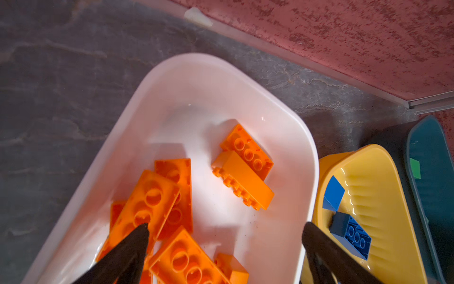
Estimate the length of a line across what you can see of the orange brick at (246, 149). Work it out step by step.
Real size ≈ 6.5 cm
Edge pixels: (229, 134), (270, 169)
Size in the image = √((270 − 229)² + (169 − 134)²) = 54 px
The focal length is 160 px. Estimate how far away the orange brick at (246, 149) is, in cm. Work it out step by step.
Depth = focal length × real size ÷ size in the image = 160 × 6.5 ÷ 54 = 19.3 cm
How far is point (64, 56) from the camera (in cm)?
13.7
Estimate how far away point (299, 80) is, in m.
0.251
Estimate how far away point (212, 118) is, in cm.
17.7
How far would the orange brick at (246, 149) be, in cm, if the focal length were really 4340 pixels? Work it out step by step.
Depth = focal length × real size ÷ size in the image = 4340 × 6.5 ÷ 54 = 522.4 cm
